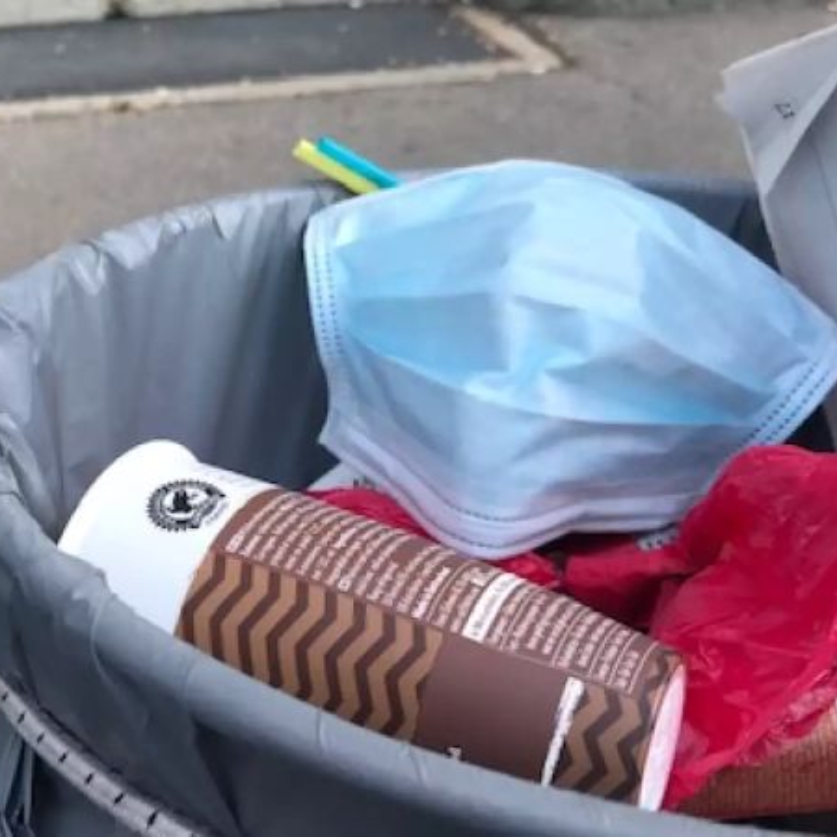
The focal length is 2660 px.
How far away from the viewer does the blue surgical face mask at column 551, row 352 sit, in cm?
77.6 centimetres
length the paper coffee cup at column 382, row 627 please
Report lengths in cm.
15.8 centimetres
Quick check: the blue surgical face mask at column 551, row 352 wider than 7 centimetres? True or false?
True
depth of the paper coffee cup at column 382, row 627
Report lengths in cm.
65.5 centimetres
